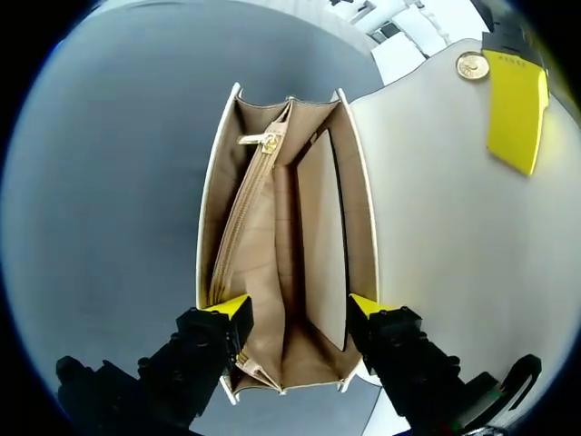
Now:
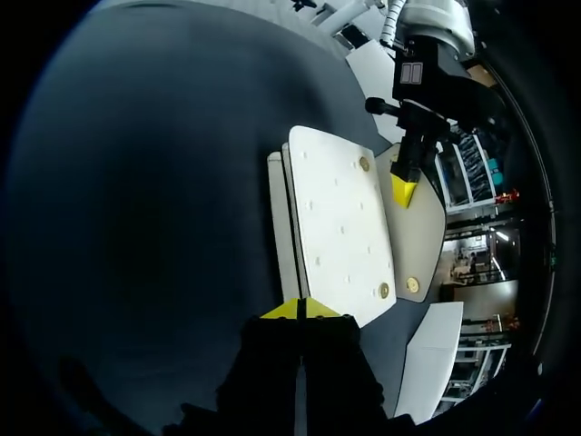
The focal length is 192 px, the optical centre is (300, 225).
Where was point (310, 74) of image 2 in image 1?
[312, 63]
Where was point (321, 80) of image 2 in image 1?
[327, 70]
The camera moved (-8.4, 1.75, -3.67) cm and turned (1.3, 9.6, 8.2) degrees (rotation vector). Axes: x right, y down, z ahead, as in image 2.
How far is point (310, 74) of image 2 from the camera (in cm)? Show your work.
Same point in image 1: (312, 63)
Lens distortion: too large to triangulate
Depth by eye ≈ 30.1 cm
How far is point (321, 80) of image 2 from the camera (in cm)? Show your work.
Same point in image 1: (327, 70)
Lens distortion: too large to triangulate
Depth by eye ≈ 32.3 cm
